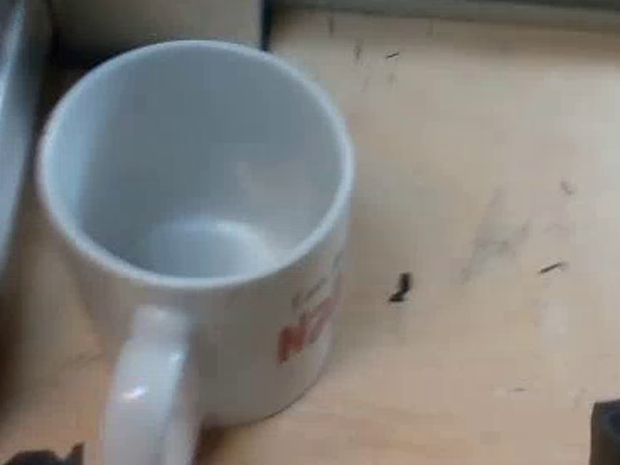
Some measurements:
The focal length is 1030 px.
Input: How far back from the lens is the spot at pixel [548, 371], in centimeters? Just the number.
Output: 34.7
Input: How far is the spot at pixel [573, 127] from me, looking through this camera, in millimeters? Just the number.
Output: 404
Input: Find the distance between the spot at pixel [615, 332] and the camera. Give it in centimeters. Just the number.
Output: 35.6
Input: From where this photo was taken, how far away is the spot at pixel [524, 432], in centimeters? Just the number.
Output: 33.4
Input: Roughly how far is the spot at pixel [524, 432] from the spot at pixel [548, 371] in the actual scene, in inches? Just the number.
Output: 1.0
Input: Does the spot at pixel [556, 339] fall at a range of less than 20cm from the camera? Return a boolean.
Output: false
